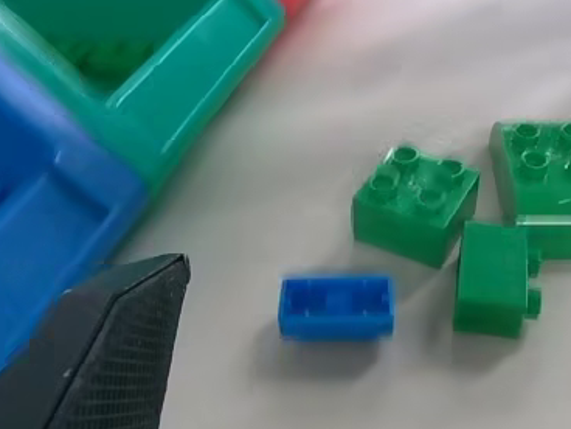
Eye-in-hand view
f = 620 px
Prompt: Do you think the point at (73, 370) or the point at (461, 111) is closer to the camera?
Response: the point at (73, 370)

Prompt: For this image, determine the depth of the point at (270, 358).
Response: 7.1 inches

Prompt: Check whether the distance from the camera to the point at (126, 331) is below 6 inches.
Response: yes

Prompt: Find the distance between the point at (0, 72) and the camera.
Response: 7.1 inches

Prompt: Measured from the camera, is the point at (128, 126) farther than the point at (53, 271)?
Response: yes

